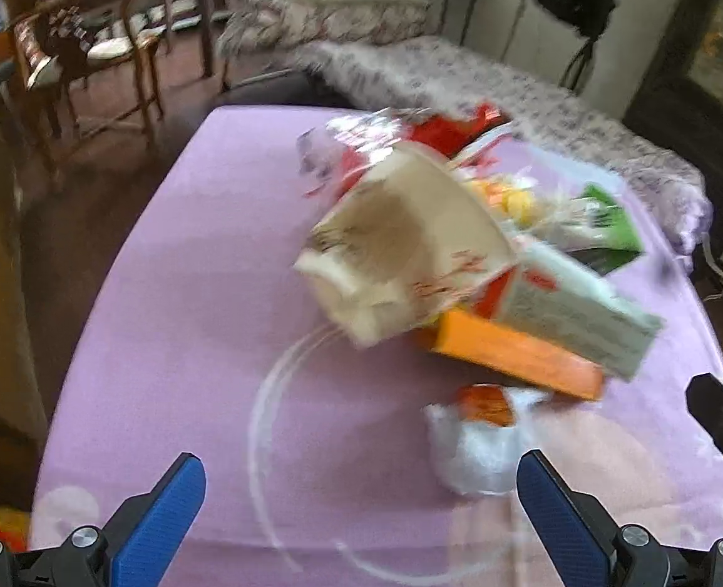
Q1. Depth reading at the purple desk @ (187, 310)? Use cm.
A1. about 19.9 centimetres

Q2. Taking depth into account, what's the distance between point (357, 138) and the purple desk @ (187, 310)? Use cm.
A2. about 14.1 centimetres

Q3. What's the camera depth reading for point (424, 62)? Use cm.
A3. about 122.1 centimetres

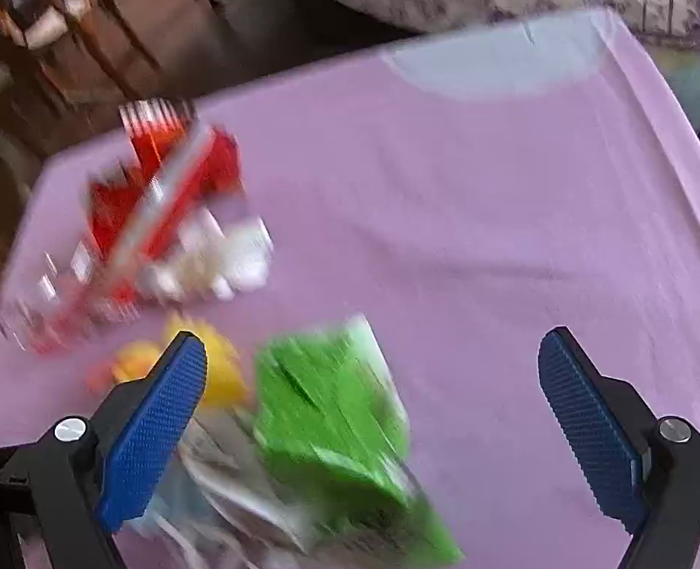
Q4. Depth reading at the blurred carton @ (328, 427)? Use cm.
A4. about 11.0 centimetres

Q5. Taking depth into account, what's the distance between the blurred carton @ (328, 427) and point (614, 553)? Use cm.
A5. about 11.0 centimetres

Q6. What's the camera depth reading for point (471, 479)? Use cm.
A6. about 14.6 centimetres

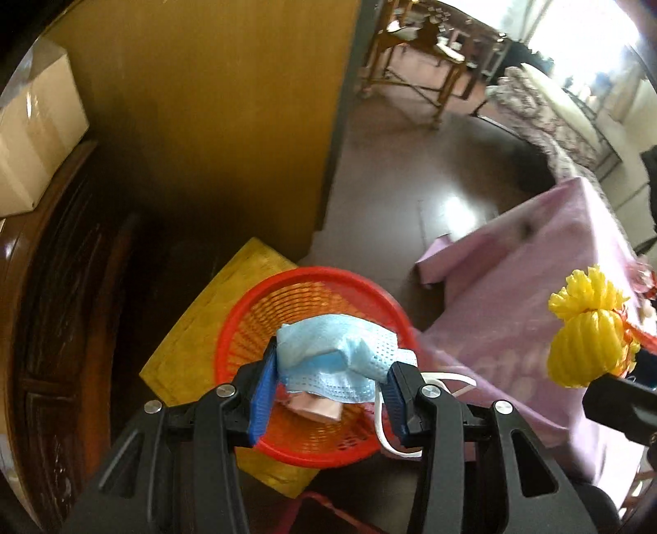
Q7. Depth reading at the crumpled blue face mask @ (333, 362)? Use cm.
A7. about 9.8 centimetres

Q8. Taking depth into account, what's the distance between the purple tabletop @ (534, 296) and the red basket @ (312, 296)? Use cm.
A8. about 31.3 centimetres

Q9. What's the camera depth reading for the red basket @ (312, 296)? Use cm.
A9. about 32.3 centimetres

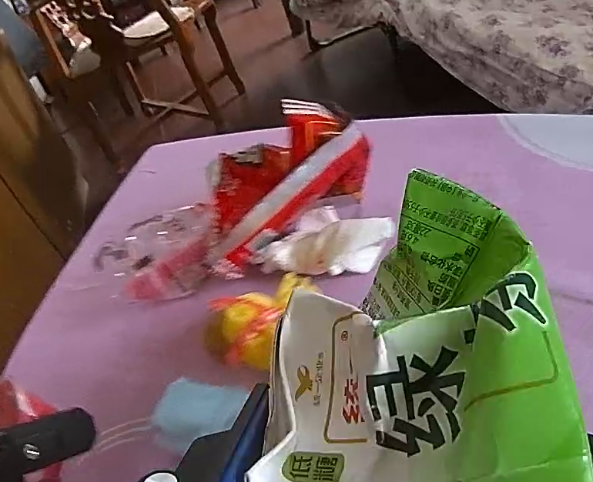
Q10. Depth reading at point (178, 119)? Use cm.
A10. about 174.9 centimetres

Q11. Taking depth into account, what's the distance between point (178, 119) and point (390, 150)? Use cm.
A11. about 157.7 centimetres

Q12. What's the camera depth reading for point (390, 150)? Use cm.
A12. about 31.8 centimetres

